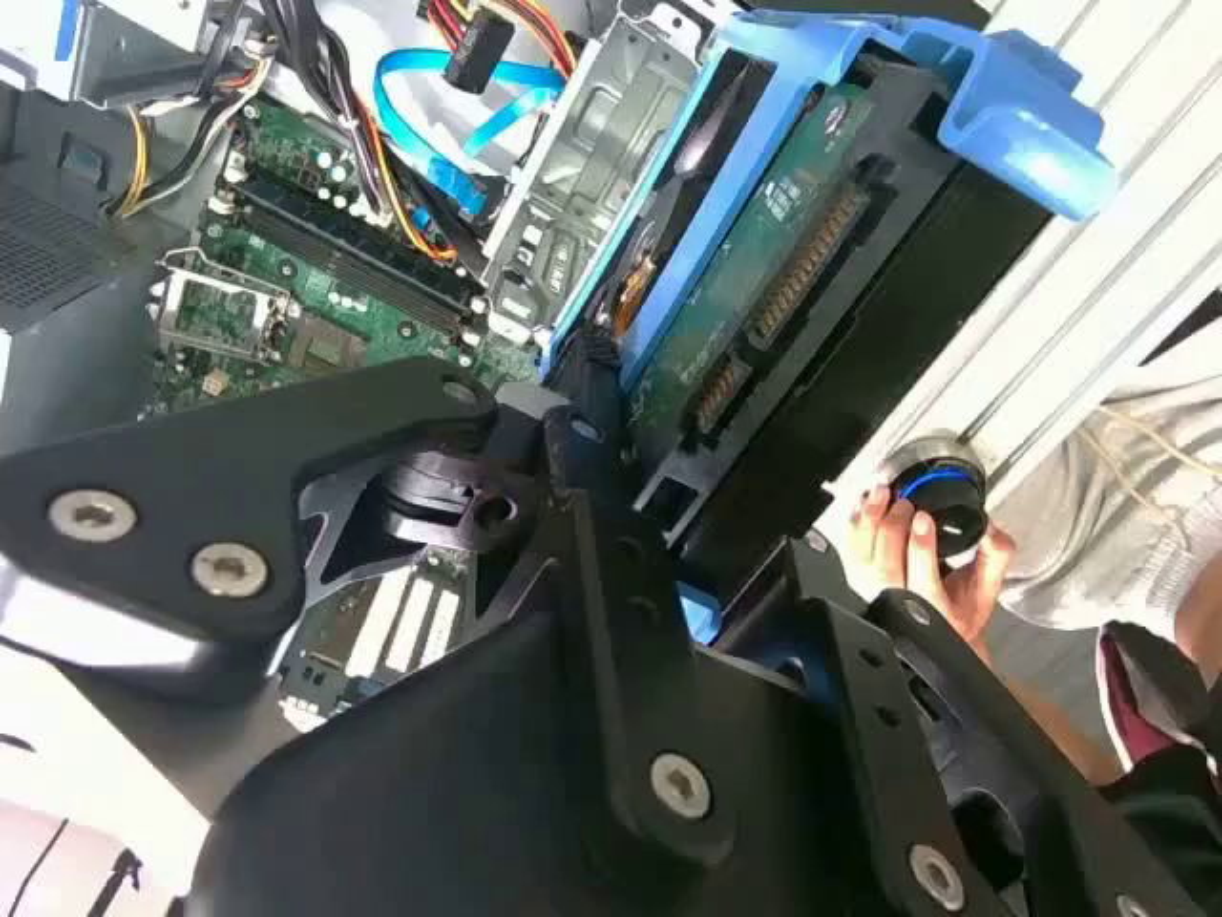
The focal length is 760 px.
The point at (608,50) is 14 cm above the tabletop.
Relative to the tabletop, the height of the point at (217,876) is 41 cm.
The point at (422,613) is 4 cm above the tabletop.
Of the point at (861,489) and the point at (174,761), the point at (174,761) is higher.
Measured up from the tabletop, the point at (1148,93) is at 0 cm.
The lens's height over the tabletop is 44 cm.
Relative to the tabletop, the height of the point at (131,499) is 39 cm.
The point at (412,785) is 40 cm above the tabletop.
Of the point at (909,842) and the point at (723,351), the point at (909,842) is higher.
